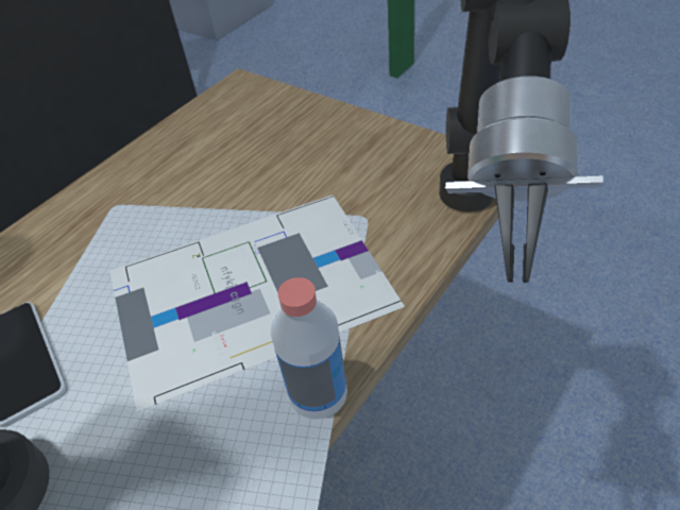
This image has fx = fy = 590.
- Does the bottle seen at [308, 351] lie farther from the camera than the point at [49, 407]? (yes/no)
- No
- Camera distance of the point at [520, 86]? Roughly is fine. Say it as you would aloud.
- Four hundred fifty-six millimetres
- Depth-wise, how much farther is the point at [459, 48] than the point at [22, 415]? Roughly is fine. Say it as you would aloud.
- One thousand six hundred fifty millimetres
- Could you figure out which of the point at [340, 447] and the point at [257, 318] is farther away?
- The point at [340, 447]
